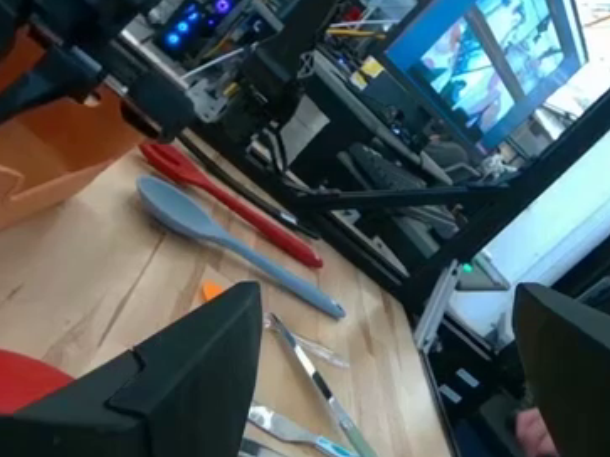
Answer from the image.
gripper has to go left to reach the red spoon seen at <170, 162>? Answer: Yep.
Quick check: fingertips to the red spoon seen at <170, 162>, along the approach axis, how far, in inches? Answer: 12.2
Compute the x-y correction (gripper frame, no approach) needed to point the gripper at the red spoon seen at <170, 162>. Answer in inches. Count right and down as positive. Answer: -5.6, 2.1
